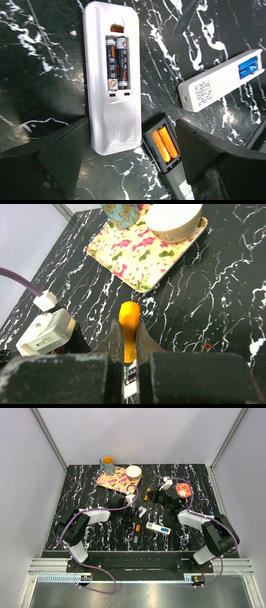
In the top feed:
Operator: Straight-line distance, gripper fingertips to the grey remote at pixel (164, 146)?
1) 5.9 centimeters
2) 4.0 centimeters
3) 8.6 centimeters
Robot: 1
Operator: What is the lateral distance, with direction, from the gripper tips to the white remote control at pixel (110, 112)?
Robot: 1.9 centimeters left
